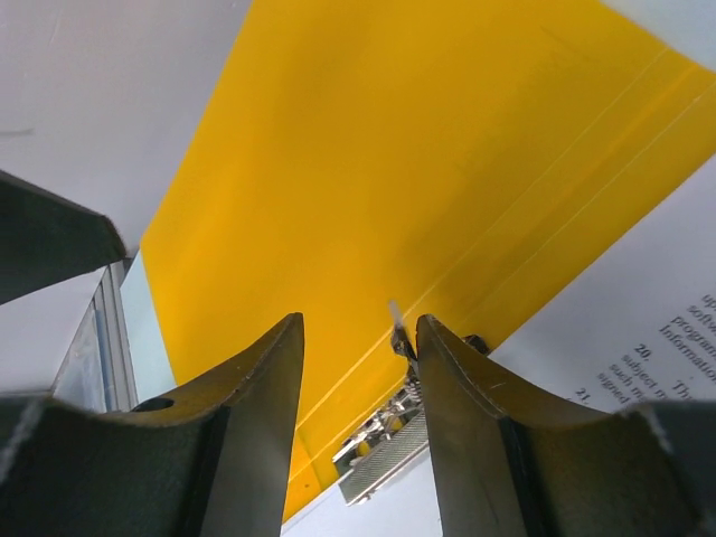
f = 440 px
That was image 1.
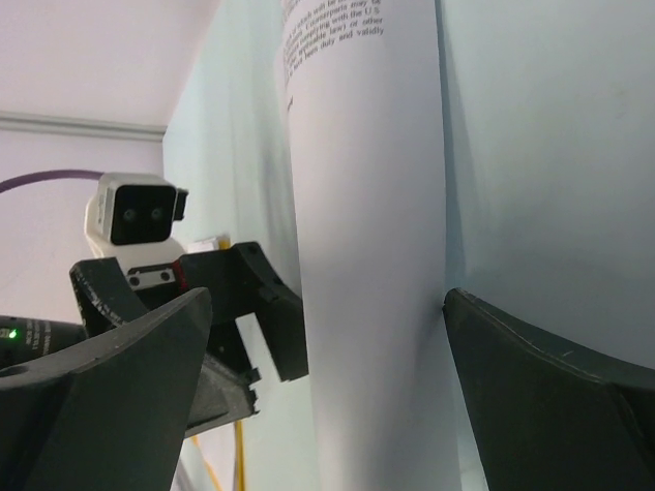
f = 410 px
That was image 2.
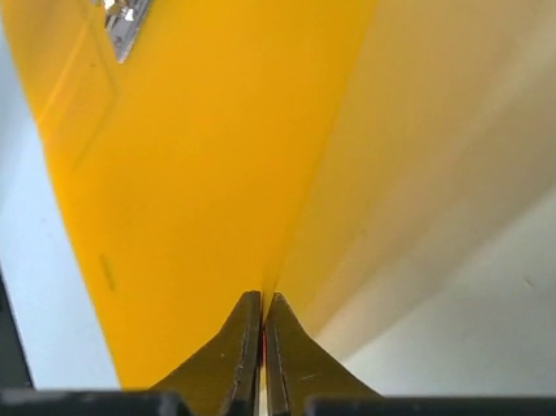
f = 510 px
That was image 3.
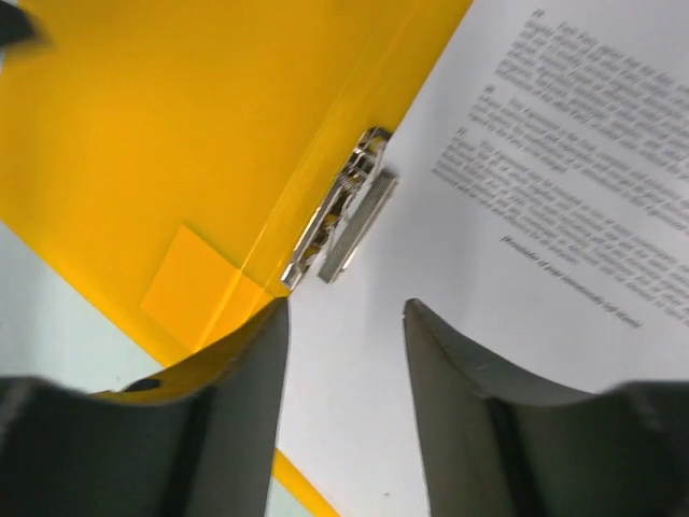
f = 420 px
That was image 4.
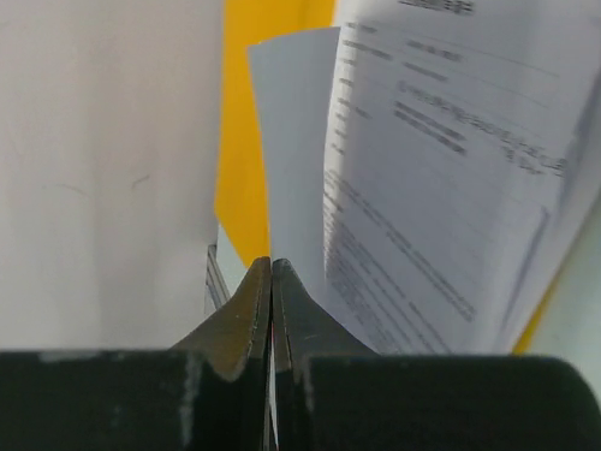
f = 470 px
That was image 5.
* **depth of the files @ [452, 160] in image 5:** 9 in
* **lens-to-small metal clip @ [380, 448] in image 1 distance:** 7 in
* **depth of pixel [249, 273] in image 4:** 10 in
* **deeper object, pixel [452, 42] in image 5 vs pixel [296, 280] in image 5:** pixel [452, 42] in image 5
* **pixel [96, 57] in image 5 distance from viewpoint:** 23 in
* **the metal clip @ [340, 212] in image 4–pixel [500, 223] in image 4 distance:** 3 in
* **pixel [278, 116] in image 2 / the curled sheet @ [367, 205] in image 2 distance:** 8 in
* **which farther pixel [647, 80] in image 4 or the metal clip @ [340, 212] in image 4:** the metal clip @ [340, 212] in image 4
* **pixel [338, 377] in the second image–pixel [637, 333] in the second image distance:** 4 in
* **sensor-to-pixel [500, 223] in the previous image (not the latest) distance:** 8 in
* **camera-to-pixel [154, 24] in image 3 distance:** 11 in
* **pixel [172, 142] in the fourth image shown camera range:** 10 in
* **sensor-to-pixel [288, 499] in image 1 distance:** 9 in
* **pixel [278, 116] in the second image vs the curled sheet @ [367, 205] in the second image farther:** pixel [278, 116] in the second image
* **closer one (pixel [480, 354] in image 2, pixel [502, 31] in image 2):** pixel [480, 354] in image 2
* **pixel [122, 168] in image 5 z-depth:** 27 in
